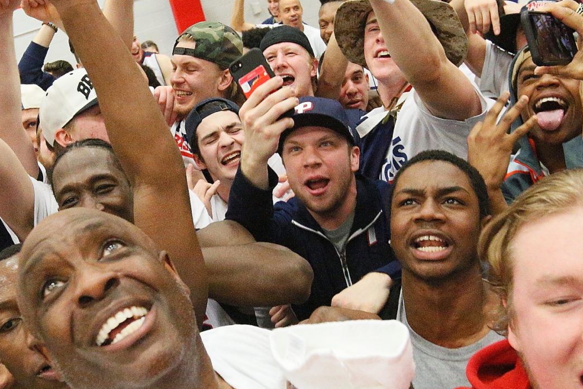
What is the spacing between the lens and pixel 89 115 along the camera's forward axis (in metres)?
3.06

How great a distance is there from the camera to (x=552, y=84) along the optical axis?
2781 mm

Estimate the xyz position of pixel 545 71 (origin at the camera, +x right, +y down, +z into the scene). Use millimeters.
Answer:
(882, -431, 2755)

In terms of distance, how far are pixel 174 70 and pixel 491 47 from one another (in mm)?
1698

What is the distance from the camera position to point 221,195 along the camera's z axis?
3174 millimetres

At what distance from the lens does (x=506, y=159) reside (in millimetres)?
2509

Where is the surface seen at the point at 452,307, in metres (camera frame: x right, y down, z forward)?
(0.43, 0.31, 2.08)

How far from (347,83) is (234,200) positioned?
215 cm

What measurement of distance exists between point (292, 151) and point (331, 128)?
0.16m

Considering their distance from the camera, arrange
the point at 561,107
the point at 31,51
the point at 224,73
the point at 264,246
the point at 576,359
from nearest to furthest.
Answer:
the point at 576,359
the point at 264,246
the point at 561,107
the point at 224,73
the point at 31,51

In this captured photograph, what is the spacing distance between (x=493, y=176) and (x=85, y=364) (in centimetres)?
155

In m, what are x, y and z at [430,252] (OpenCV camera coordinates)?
(0.38, 0.16, 2.11)

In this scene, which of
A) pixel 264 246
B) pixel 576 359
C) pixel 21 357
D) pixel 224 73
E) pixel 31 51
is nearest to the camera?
pixel 576 359

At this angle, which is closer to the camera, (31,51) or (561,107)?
(561,107)

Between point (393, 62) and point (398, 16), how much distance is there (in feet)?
3.17

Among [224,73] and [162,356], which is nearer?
[162,356]

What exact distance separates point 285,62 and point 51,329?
9.63 ft

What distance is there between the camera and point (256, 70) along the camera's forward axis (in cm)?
248

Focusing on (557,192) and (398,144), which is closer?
(557,192)

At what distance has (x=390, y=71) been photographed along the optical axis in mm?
3587

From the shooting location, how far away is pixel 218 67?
13.7ft

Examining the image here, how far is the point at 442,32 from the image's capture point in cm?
346

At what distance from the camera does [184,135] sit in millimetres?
3880
